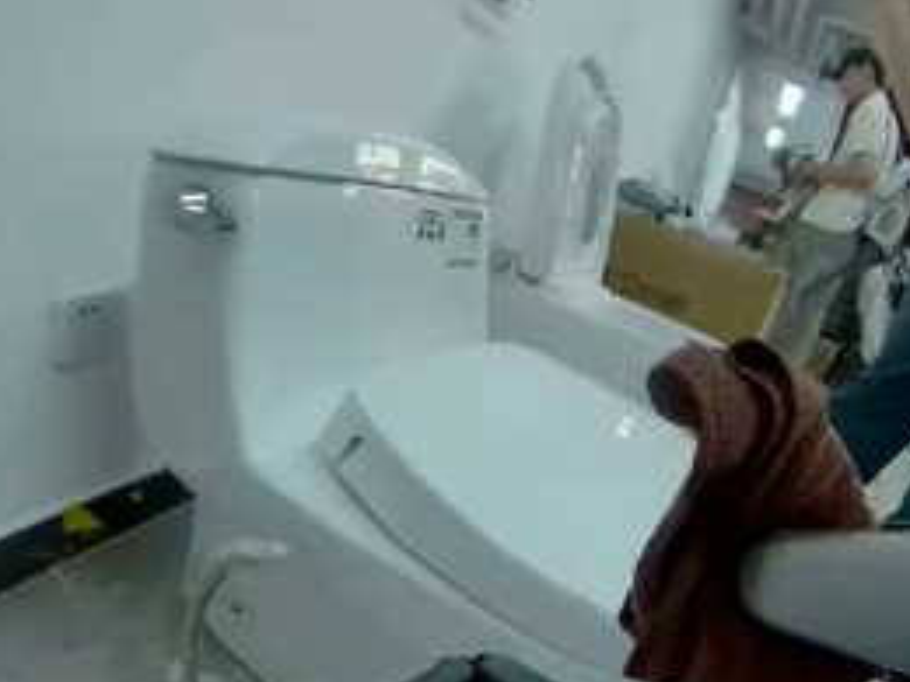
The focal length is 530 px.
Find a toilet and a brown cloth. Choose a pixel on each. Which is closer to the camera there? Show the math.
Toilet: pixel (456, 494), depth ≈ 33.3 cm
Brown cloth: pixel (775, 470), depth ≈ 11.8 cm
Comparison: 11.8 < 33.3
Closer to the camera: brown cloth
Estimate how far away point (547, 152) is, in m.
1.083
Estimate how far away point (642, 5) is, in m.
1.705
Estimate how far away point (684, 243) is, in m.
1.620
